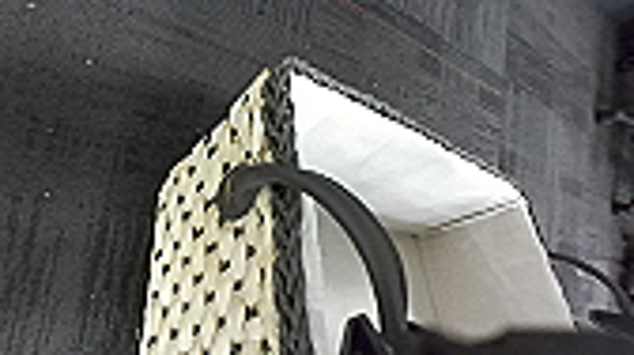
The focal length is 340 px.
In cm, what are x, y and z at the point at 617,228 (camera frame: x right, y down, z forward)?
(130.6, 17.8, 144.1)

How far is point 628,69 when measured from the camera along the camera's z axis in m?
1.477

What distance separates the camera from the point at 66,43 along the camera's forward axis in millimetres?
370

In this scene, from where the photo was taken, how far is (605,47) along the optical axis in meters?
1.401

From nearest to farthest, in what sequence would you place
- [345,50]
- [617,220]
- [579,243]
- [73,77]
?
[73,77] → [345,50] → [579,243] → [617,220]

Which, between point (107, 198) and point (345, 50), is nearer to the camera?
point (107, 198)

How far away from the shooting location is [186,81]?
0.444 metres

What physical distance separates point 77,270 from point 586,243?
1541 millimetres

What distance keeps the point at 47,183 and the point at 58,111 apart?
0.079m

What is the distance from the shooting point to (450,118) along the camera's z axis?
0.781 metres

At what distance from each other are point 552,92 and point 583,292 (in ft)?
2.368

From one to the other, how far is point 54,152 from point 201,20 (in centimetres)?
24.7

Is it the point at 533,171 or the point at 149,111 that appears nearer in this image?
the point at 149,111

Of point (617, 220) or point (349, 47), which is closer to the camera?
point (349, 47)

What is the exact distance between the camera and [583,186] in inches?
48.45

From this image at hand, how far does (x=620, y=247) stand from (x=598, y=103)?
642mm

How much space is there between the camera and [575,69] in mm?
1214

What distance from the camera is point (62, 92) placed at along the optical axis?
1.206 feet

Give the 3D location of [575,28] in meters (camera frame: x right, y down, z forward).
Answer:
(0.952, -0.574, 1.217)

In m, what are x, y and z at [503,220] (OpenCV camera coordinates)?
(0.250, 0.044, 0.441)

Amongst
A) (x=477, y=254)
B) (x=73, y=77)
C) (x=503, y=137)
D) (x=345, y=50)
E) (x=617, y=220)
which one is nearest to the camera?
(x=73, y=77)

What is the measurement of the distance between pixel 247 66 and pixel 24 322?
404 mm

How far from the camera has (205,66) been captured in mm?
460
